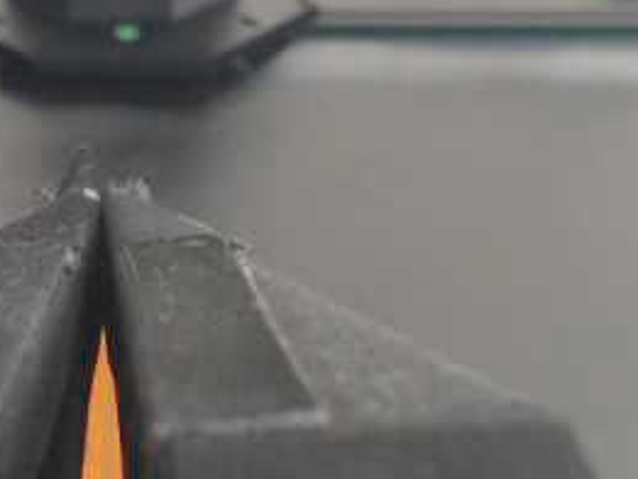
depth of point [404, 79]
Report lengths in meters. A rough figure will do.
approx. 0.70 m
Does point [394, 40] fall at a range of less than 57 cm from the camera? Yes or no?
no
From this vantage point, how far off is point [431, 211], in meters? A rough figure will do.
approx. 0.60 m
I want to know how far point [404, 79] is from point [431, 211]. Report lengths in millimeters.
approx. 110 mm
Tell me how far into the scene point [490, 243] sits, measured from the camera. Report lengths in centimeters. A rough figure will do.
approx. 59 cm
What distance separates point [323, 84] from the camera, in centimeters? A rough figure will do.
approx. 69 cm
